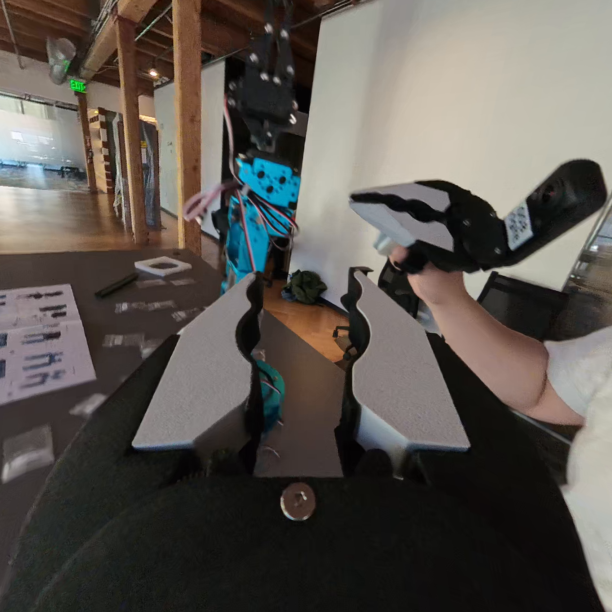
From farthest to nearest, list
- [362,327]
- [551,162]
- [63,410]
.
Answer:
[551,162]
[63,410]
[362,327]

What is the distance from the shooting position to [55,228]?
4.707m

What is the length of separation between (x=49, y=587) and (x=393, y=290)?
109.47 inches

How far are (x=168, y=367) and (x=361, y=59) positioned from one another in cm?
352.4

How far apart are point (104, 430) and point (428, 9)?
3.254m

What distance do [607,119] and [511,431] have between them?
2.456 metres

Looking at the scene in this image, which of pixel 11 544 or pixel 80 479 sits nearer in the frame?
pixel 80 479

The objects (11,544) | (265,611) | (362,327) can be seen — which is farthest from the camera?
(11,544)

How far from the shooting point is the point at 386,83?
8.206ft

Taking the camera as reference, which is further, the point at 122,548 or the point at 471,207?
the point at 471,207

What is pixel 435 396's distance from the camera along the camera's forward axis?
0.239 feet

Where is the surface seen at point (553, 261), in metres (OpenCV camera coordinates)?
(1.589, -0.289, 1.848)

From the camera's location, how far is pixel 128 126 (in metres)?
4.071

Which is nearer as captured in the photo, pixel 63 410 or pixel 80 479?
pixel 80 479

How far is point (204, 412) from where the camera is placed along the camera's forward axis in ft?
0.231

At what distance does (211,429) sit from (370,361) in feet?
0.147

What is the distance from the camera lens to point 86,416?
38.4cm

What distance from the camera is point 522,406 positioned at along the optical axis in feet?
1.370

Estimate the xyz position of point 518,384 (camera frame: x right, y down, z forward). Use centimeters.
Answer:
(29.0, 10.7, 39.7)

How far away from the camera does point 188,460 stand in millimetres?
64

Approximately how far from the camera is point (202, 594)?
42 millimetres

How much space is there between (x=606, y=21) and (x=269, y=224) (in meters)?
2.524

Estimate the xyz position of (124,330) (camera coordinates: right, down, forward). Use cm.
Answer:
(-35.5, 4.7, 57.2)
